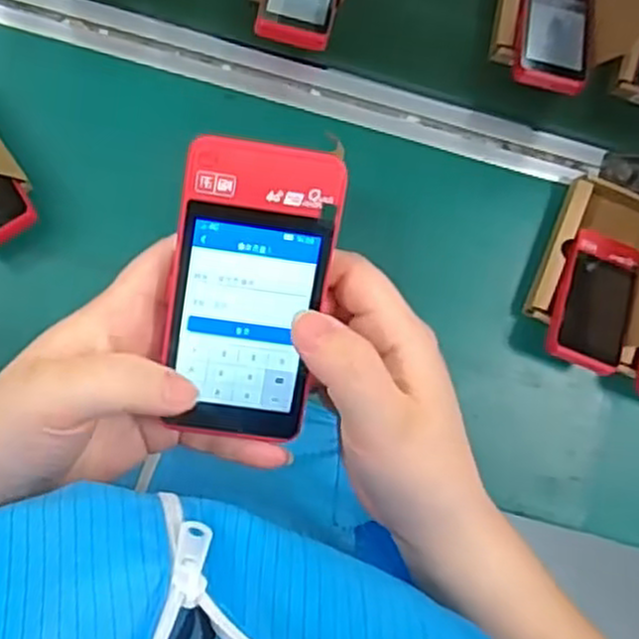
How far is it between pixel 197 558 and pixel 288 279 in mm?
117

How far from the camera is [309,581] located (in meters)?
0.273

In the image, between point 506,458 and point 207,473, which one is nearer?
point 207,473

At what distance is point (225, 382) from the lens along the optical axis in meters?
0.314

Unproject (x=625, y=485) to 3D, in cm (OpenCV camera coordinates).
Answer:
(27.3, 14.9, 72.0)

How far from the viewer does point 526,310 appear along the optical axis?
71.6cm

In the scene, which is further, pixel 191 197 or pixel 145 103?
pixel 145 103

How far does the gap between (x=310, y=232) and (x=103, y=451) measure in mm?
129

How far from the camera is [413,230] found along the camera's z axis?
0.756 m

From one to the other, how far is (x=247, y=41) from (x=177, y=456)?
0.465m

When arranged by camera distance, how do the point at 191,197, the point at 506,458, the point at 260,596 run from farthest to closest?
the point at 506,458 > the point at 191,197 > the point at 260,596

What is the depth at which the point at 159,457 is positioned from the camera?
393 mm

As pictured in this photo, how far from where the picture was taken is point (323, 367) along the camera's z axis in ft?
0.945

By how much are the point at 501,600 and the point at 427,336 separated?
0.384ft

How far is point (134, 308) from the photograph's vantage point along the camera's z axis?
1.005ft

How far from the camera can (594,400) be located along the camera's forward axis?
0.720 meters

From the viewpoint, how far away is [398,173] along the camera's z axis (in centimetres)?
75.0

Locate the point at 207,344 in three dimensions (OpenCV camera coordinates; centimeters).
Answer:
(-4.5, 1.0, 31.0)

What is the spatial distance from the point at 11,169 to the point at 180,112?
0.176 m

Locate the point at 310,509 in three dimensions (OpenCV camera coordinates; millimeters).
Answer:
(-5, 100, 409)

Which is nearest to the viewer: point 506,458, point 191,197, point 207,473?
point 191,197

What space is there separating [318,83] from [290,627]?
575 mm

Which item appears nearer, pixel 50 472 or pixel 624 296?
pixel 50 472
